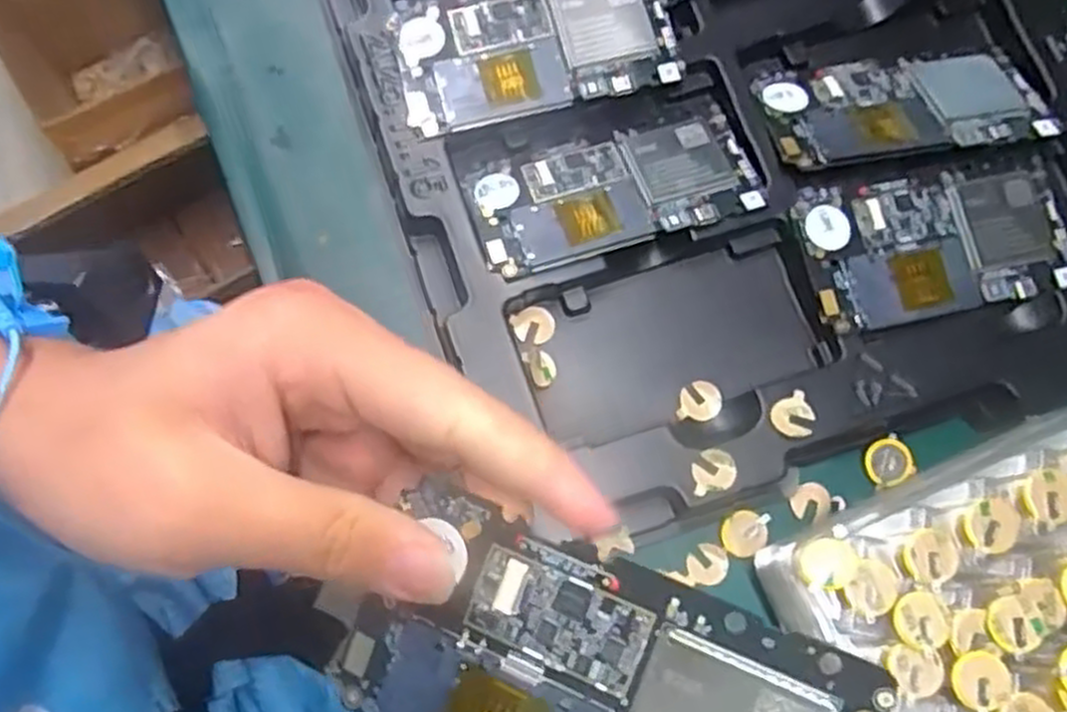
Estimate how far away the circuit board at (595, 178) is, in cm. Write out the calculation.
Edge pixels: (479, 234), (746, 151)
Real span ≈ 12.4 cm
Span in the image = √((746 - 479)² + (234 - 151)²) = 280 px
Focal length ≈ 800 px
Distance from the camera = focal length × real span / span in the image = 800 × 12.4 / 280 = 35.4 cm
